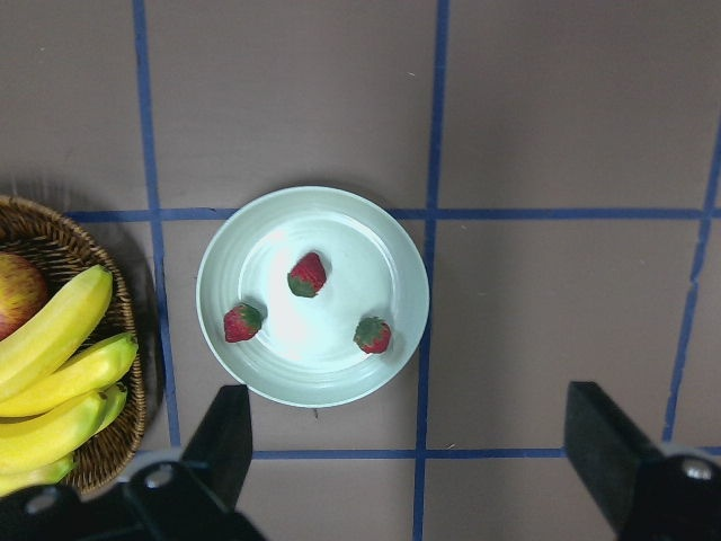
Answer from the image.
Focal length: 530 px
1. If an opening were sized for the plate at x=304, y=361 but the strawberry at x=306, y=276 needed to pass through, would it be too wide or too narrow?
Too wide
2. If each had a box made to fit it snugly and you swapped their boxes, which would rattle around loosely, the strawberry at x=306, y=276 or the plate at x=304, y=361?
The strawberry
